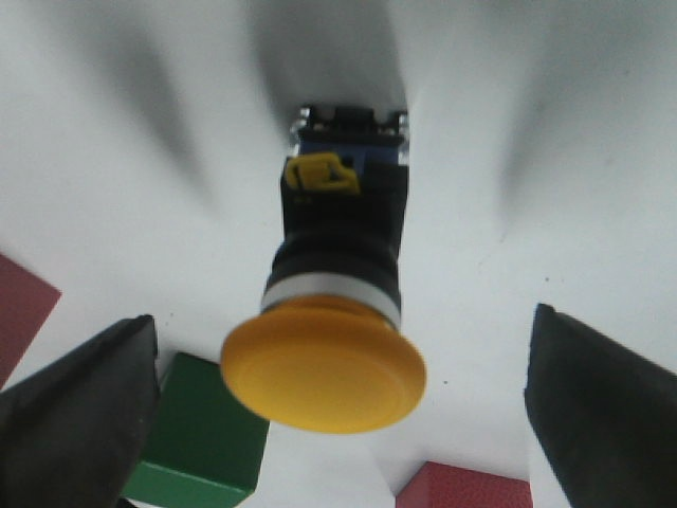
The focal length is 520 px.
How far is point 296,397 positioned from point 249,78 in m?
0.082

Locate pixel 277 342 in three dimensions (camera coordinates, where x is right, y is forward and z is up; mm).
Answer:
(-10, 85, -18)

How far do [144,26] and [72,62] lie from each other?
0.026m

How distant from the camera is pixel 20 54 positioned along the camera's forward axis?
140 mm

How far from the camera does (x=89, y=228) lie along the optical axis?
187 millimetres

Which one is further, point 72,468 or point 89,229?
point 89,229

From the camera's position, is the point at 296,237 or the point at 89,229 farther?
the point at 89,229

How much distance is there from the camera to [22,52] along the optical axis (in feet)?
0.457

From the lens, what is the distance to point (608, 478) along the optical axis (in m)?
0.077

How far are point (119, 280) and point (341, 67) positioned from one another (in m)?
0.132

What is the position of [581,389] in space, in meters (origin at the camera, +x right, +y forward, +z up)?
(0.039, 0.085, -0.026)

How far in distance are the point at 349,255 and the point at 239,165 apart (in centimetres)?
7.0

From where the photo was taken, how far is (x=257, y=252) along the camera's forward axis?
184mm

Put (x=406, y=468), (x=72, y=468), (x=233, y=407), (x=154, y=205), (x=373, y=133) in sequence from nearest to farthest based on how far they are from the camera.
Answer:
(x=72, y=468) < (x=373, y=133) < (x=154, y=205) < (x=233, y=407) < (x=406, y=468)

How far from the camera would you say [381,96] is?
13.2 centimetres

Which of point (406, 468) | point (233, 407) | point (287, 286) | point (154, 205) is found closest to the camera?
point (287, 286)

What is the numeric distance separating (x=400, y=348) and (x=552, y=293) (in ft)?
0.366

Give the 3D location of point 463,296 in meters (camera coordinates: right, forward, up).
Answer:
(0.044, 0.185, -0.024)

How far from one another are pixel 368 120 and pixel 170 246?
0.306 ft

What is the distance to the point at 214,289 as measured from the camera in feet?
0.666

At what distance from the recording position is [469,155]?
0.142 m

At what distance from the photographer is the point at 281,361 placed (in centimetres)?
8.7
